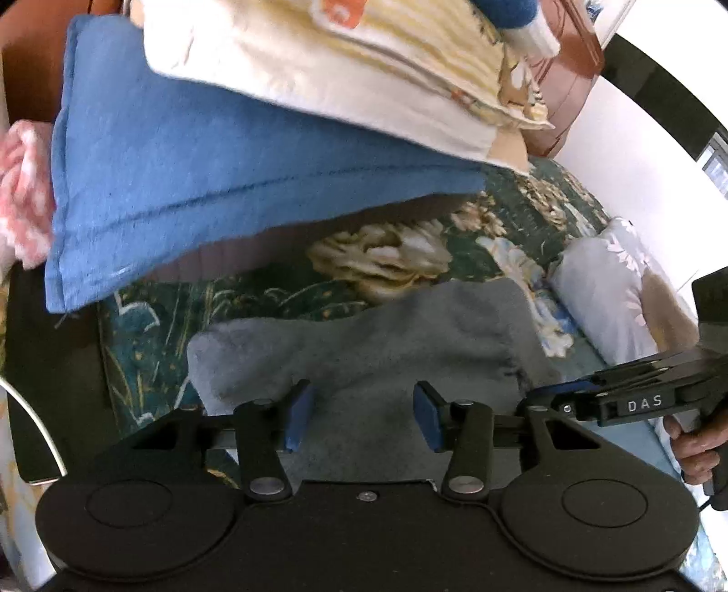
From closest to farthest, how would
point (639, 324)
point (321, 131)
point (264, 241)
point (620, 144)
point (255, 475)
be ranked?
point (255, 475) → point (321, 131) → point (264, 241) → point (639, 324) → point (620, 144)

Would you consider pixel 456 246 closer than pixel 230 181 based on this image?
No

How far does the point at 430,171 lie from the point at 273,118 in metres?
0.149

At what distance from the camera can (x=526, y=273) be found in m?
0.448

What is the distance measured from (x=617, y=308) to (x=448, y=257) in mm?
270

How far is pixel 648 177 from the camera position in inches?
45.25

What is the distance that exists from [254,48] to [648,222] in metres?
1.834

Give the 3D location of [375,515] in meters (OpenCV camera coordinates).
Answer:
(0.001, 0.038, 0.053)

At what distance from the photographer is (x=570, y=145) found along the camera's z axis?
139.9 centimetres

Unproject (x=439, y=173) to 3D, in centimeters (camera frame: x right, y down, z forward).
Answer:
(5.6, -10.7, 26.1)

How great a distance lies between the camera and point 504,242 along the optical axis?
47.0cm

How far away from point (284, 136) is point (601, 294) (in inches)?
17.85

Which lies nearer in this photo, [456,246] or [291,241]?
[291,241]

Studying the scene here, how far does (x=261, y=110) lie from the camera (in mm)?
125

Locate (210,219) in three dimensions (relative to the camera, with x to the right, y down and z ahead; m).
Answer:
(-0.068, -0.036, 0.130)

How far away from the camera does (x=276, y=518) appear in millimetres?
50

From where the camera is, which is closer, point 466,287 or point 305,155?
point 305,155

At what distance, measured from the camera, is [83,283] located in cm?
10.0

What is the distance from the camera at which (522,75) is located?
0.235 m

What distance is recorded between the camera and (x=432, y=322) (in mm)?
203

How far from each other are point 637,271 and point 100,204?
88.6 cm

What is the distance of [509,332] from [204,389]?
0.672ft

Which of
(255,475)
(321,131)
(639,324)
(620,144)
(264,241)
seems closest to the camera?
(255,475)
